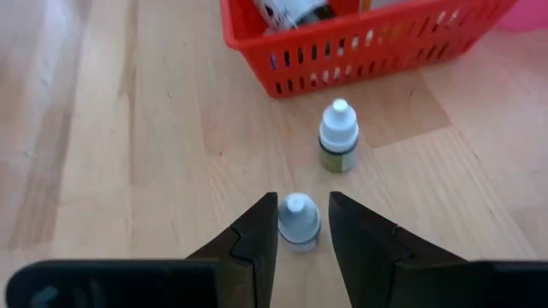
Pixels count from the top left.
1. Find the true width of the small white-capped bottle near (x=339, y=129). Measure in metres.
0.018
